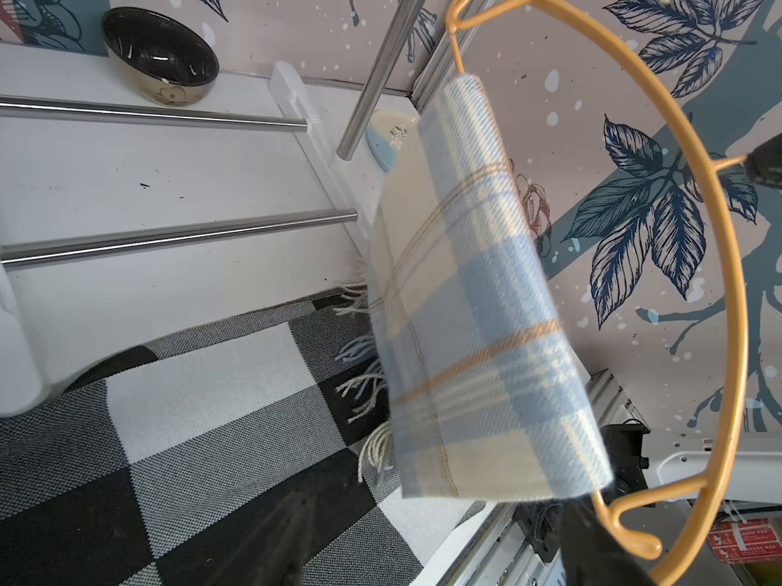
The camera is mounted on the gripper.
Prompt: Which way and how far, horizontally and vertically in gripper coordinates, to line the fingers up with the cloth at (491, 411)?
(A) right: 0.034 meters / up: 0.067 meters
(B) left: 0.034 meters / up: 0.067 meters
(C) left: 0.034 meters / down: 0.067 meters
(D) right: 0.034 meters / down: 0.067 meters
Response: (D)

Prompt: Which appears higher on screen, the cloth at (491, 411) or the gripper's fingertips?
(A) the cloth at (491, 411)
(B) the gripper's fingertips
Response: (A)

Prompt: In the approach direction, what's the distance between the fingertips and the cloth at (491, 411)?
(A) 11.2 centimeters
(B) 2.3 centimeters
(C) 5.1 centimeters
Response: (A)

